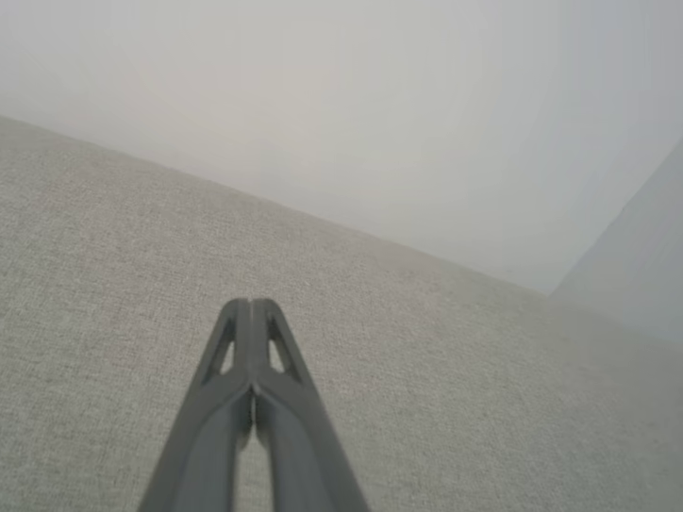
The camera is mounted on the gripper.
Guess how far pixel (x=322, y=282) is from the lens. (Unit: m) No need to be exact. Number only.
0.38
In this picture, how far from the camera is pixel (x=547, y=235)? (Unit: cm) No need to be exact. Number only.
81
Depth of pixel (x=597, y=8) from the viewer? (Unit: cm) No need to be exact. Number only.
62
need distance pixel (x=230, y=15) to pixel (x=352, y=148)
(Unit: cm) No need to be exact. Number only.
24
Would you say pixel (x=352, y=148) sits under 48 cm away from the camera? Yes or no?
no
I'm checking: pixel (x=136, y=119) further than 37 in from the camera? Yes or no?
no
